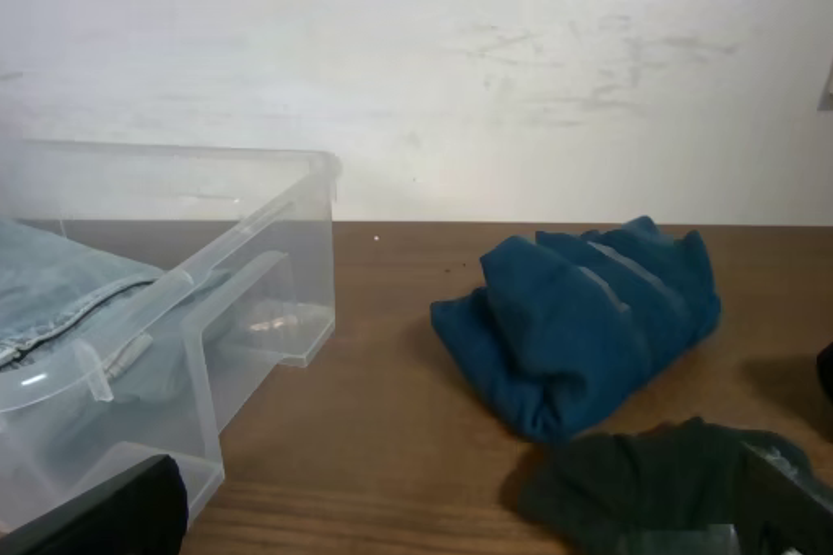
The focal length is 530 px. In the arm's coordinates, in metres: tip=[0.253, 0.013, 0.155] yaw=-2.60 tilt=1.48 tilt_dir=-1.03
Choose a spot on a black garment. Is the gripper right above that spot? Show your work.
Black garment: pixel (622, 485)
Going straight down, the gripper lands: below the image
Gap right in the image ≈ 0.088 m
Gap up in the image ≈ 0.111 m
Image right, in the arm's axes = (cos(yaw), sin(yaw)) = (cos(-2.60), sin(-2.60)) = (-0.857, -0.516)
Image up, in the arm's axes = (-sin(yaw), cos(yaw)) = (0.516, -0.857)
Move = gap right · image right + gap up · image up = 0.088 · (-0.857, -0.516) + 0.111 · (0.516, -0.857) = (-0.018, -0.141) m
Goal = tip + move = (0.253, 0.013) + (-0.018, -0.141) = (0.235, -0.128) m
Length of the move = √((-0.018)² + (-0.141)²) = 0.142 m
Lined up (within 0.02 m)? 0.142 ≥ 0.02, so no
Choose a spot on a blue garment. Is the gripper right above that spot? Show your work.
Blue garment: pixel (596, 301)
Going straight down, the gripper lands: below the image
Gap right in the image ≈ 0.089 m
Gap up in the image ≈ 0.197 m
Image right, in the arm's axes = (cos(yaw), sin(yaw)) = (cos(-2.60), sin(-2.60)) = (-0.857, -0.516)
Image up, in the arm's axes = (-sin(yaw), cos(yaw)) = (0.516, -0.857)
Move = gap right · image right + gap up · image up = 0.089 · (-0.857, -0.516) + 0.197 · (0.516, -0.857) = (0.025, -0.215) m
Goal = tip + move = (0.253, 0.013) + (0.025, -0.215) = (0.278, -0.202) m
Length of the move = √(0.025² + (-0.215)²) = 0.216 m
Lined up (within 0.02 m)? 0.216 ≥ 0.02, so no
